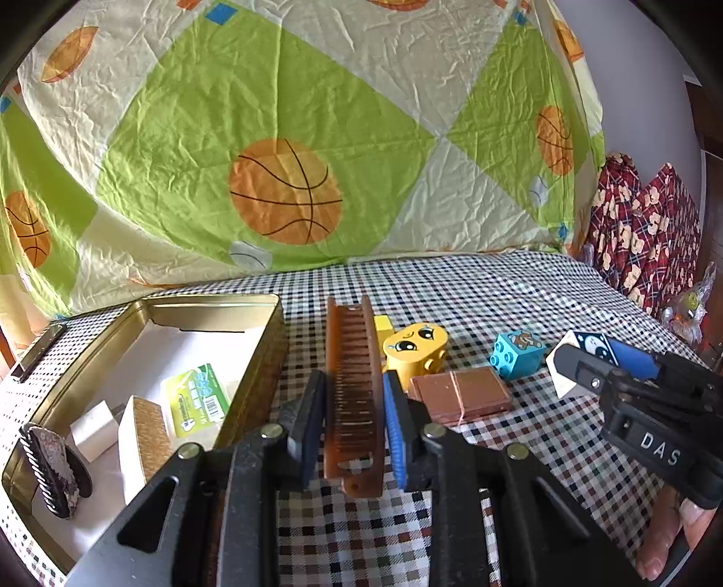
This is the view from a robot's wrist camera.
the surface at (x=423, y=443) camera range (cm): 7.3
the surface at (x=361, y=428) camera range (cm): 10.2
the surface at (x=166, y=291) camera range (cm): 38.4
